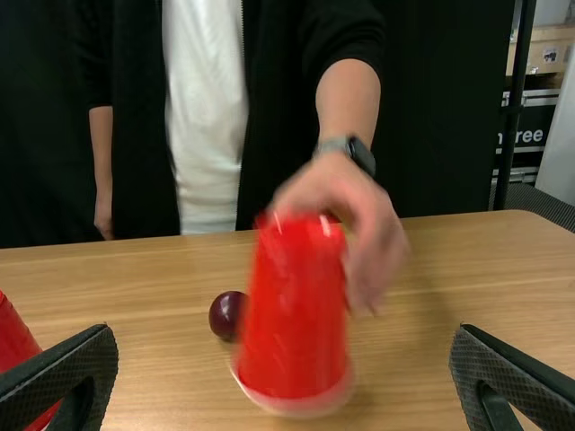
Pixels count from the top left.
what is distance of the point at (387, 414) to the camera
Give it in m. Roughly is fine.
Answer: Somewhere near 0.28 m.
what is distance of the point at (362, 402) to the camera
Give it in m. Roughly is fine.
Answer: Somewhere near 0.29 m.
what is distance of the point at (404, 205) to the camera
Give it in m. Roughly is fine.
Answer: Somewhere near 0.84 m.
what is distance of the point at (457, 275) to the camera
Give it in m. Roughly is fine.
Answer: Somewhere near 0.46 m.
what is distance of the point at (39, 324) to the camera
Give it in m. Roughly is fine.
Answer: Somewhere near 0.43 m.
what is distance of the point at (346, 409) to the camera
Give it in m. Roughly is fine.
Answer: Somewhere near 0.29 m.
